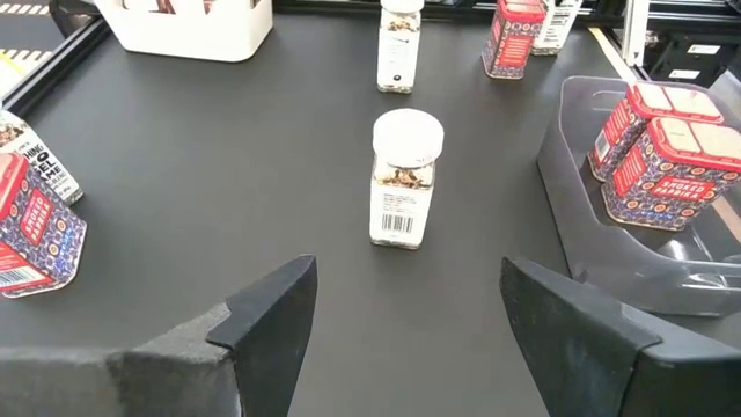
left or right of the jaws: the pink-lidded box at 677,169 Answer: Right.
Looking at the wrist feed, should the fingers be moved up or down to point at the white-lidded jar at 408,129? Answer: Up.
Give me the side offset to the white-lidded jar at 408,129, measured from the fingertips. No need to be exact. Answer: Right 1 centimeter.
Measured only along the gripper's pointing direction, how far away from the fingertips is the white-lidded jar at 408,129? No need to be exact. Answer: Approx. 15 centimeters.
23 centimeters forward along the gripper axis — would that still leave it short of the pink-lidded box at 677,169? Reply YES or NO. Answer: NO.
